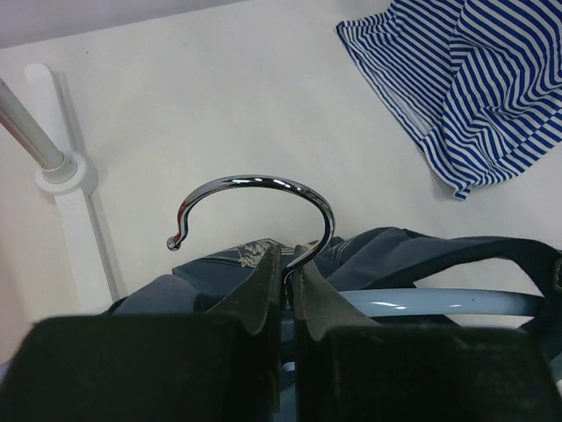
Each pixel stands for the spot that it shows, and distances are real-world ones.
The Euclidean distance from the point at 38,149 to the point at 375,191 measures 361 millimetres.
The scene depth at the point at 426,130 is 456 millimetres.
The point at 375,191 is at a depth of 412 millimetres.
Between the point at 472,349 and the point at 100,224, the one closer to the camera is the point at 472,349.
The straight-line distance between the point at 472,349 and the point at 534,61 is 468 millimetres.
The distance of the point at 426,130 from the point at 100,224 is about 420 millimetres.
The estimated depth of the point at 534,61 from the camera is 377 millimetres.
Comparing the point at 38,149 with the point at 186,146, the object at greater depth is the point at 186,146.
